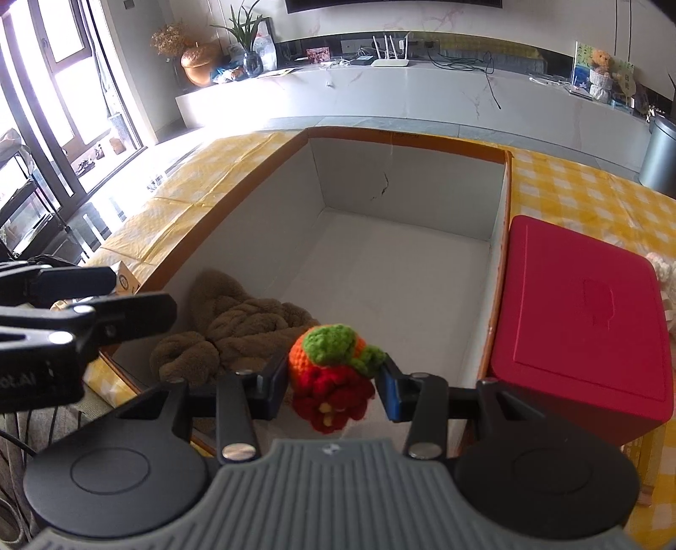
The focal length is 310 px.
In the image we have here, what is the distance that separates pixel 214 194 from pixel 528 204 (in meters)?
0.471

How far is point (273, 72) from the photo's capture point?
1.644 m

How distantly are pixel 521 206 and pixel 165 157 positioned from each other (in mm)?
2174

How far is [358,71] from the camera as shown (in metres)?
1.416

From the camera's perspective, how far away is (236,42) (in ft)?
5.409

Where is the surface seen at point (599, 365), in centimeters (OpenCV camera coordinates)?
(12.5, 3.8, 10.6)

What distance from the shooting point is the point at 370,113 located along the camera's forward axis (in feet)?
5.228

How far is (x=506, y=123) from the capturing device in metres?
1.304

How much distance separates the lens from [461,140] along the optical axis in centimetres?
24.8

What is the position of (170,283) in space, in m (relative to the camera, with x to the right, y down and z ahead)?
(-0.120, -0.001, 0.212)

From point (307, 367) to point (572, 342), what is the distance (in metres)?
0.123

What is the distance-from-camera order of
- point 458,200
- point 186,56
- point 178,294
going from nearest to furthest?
1. point 178,294
2. point 458,200
3. point 186,56

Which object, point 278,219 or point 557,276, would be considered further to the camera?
point 278,219

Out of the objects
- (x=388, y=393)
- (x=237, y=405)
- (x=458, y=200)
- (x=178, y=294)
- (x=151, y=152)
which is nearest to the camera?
(x=237, y=405)

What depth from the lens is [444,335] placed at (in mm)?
259

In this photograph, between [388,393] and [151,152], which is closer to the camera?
[388,393]

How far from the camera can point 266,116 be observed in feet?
6.016

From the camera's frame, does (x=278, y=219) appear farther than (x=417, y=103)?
No

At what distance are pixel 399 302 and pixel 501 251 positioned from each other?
0.445 ft

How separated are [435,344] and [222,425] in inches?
8.66

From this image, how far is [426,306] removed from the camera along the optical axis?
28.0cm

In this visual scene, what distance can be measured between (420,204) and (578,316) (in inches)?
8.87

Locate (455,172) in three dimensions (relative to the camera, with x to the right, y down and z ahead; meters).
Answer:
(0.117, -0.108, 0.275)
